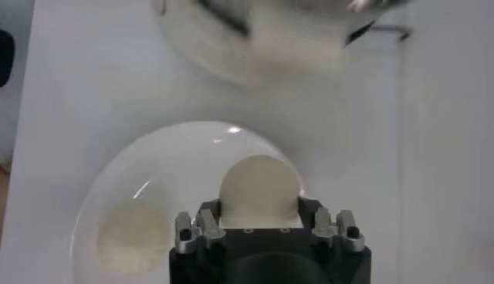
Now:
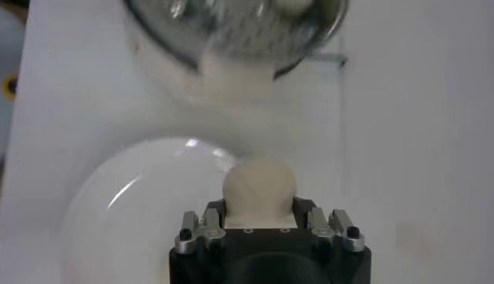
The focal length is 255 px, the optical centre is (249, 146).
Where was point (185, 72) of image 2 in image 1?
[223, 37]
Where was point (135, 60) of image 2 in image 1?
[161, 28]
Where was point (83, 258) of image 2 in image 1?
[100, 260]
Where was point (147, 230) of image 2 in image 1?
[172, 229]
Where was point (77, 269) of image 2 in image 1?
[93, 272]
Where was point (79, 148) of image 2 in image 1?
[97, 131]
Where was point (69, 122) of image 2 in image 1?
[85, 100]
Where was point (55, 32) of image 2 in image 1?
out of view
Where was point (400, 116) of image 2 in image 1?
[471, 104]
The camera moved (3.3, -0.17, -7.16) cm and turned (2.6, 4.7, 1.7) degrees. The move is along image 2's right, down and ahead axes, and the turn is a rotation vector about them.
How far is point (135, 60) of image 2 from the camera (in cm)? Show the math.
Same point in image 1: (161, 28)
Lens distortion: small
Without the rotation = (161, 28) rotated by (-2.6, -4.7, -1.7) degrees = (135, 41)
Shift in y = 41 - 60 = -19 px
Pixels from centre = 41 - 146 = -105 px
Depth = (focal length * move down - pixels from centre * move ahead) / shift = (255 * (-0.17) - (-105) * (-7.16)) / (-19) = (-43.35 - 751.8) / (-19) = -795.15 / (-19) = 41.9 cm
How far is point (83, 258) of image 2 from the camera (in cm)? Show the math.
Same point in image 1: (100, 260)
Lens distortion: small
Without the rotation = (100, 260) rotated by (-2.6, -4.7, -1.7) degrees = (71, 286)
Shift in y = 286 - 258 = 28 px
Pixels from centre = 286 - 146 = 140 px
Depth = (focal length * move down - pixels from centre * move ahead) / shift = (255 * (-0.17) - 140 * (-7.16)) / 28 = (-43.35 - (-1002.4)) / 28 = 959.05 / 28 = 34.3 cm
